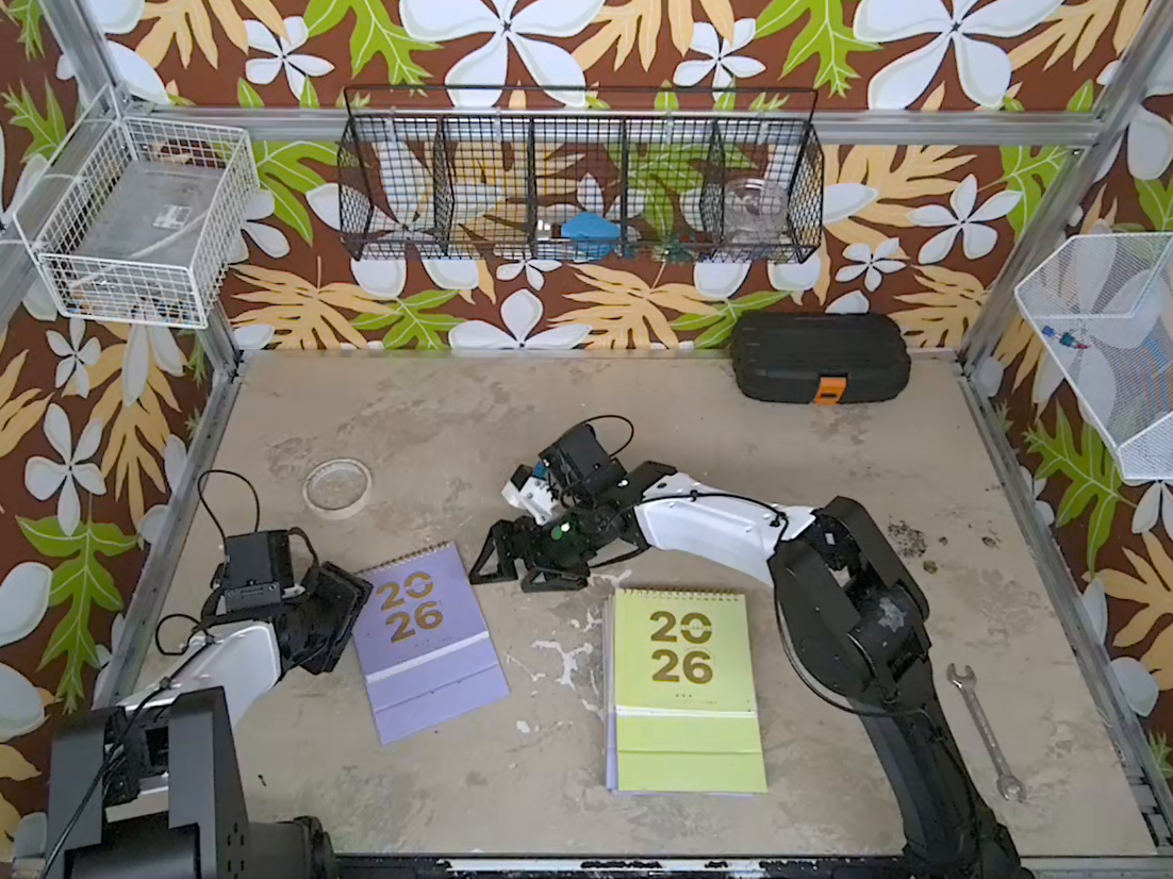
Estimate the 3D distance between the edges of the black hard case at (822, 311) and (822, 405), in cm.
16.8
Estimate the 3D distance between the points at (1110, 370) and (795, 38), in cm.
55.6
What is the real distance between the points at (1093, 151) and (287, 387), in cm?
114.4
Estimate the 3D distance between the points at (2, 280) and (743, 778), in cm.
86.6
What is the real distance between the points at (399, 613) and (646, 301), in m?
0.587
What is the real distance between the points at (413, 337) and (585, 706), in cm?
65.2
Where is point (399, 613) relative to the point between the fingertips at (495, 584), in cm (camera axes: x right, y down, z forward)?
-11.6, 3.5, 0.1
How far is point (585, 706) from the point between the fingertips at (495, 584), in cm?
17.6
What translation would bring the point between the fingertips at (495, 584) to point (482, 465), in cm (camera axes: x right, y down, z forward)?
-3.2, -13.8, 16.2
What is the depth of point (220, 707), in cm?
47.2
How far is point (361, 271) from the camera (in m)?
1.164
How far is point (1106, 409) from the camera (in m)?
0.959
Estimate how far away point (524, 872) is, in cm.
78.7
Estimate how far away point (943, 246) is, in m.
1.115
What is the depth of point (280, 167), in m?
1.015
